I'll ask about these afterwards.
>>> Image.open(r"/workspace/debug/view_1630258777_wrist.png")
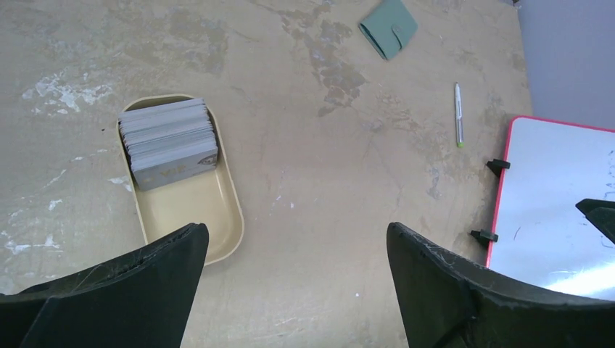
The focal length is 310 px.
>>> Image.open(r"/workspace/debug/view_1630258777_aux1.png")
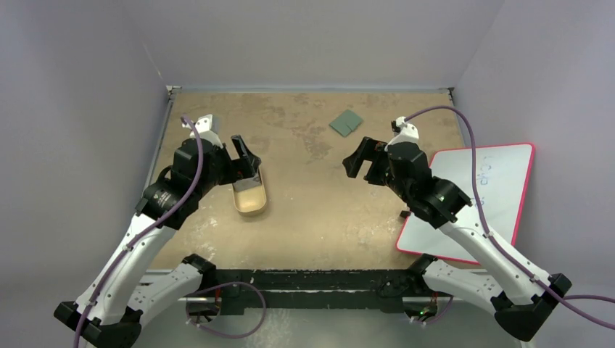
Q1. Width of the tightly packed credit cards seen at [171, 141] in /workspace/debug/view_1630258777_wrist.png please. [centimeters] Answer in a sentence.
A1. From the image, the width of the tightly packed credit cards seen at [171, 141] in /workspace/debug/view_1630258777_wrist.png is estimated at 8.6 centimetres.

